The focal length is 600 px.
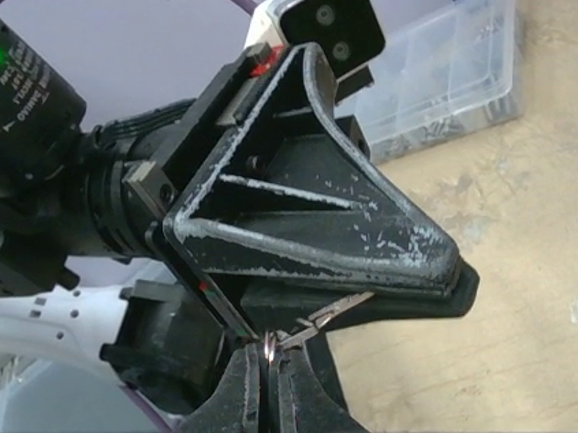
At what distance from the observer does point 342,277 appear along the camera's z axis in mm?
163

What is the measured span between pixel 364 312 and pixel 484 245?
0.990 ft

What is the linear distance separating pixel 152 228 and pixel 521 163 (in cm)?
35.7

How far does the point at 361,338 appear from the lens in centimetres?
48.0

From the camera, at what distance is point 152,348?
40.1 centimetres

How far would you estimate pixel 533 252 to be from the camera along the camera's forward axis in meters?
0.416

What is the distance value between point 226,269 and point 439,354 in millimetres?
286

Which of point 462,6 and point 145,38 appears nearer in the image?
point 462,6

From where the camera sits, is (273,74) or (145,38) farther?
(145,38)

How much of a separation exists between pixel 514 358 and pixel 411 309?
0.256 meters

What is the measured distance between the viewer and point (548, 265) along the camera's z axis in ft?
1.323

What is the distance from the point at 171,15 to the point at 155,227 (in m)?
0.456

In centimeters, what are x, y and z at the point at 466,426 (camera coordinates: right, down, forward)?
(11.5, 13.6, 38.1)

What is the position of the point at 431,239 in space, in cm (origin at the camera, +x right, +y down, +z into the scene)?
(3.7, 0.6, 15.7)

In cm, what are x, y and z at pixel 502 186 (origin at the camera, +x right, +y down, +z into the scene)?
(16.6, -2.3, 46.7)

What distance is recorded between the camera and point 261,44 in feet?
0.772

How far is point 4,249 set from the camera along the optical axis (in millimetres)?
269

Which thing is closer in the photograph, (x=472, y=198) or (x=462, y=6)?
(x=472, y=198)

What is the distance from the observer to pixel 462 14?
54.8 centimetres

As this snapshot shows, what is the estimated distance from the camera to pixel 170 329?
408 mm

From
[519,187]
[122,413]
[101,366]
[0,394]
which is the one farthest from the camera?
[0,394]

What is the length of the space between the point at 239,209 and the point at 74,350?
0.280 m

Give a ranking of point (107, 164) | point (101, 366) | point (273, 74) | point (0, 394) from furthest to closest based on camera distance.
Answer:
1. point (0, 394)
2. point (101, 366)
3. point (107, 164)
4. point (273, 74)
